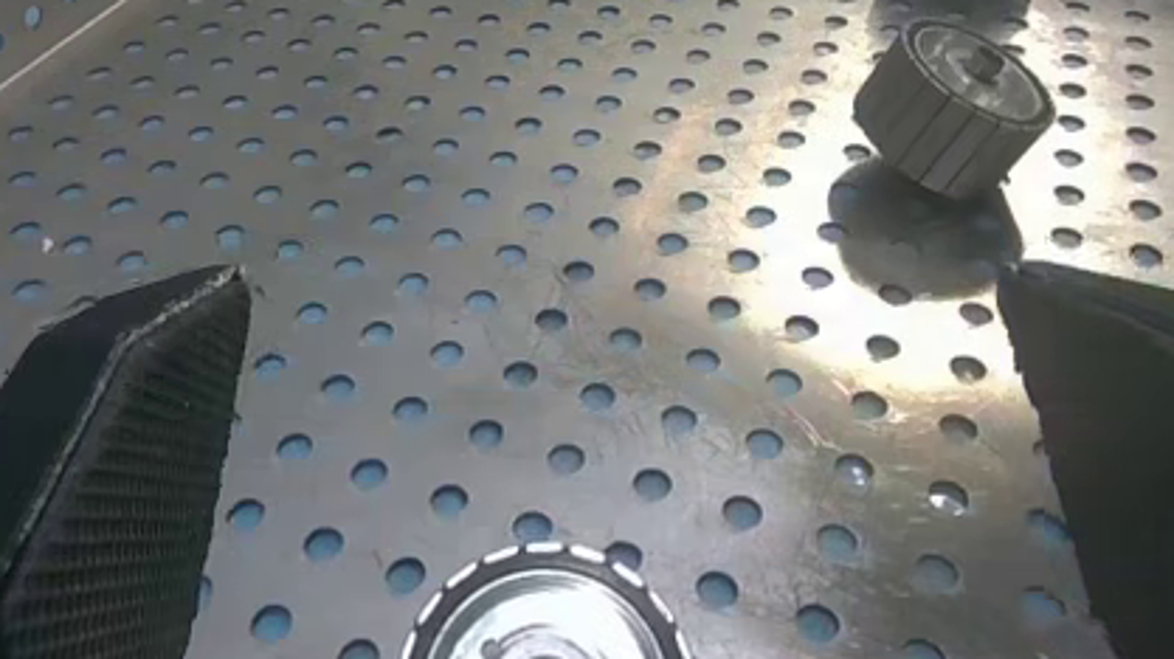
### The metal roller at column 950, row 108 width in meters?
0.034m

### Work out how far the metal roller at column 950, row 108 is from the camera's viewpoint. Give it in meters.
0.221m

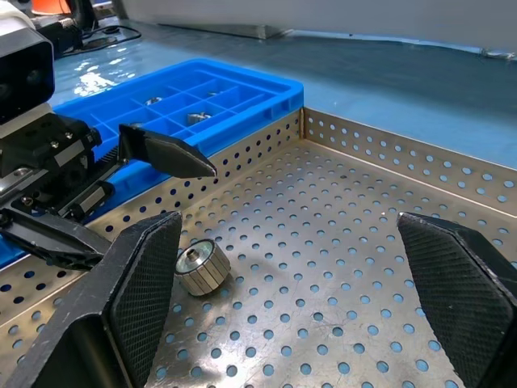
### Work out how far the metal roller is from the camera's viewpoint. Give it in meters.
0.208m

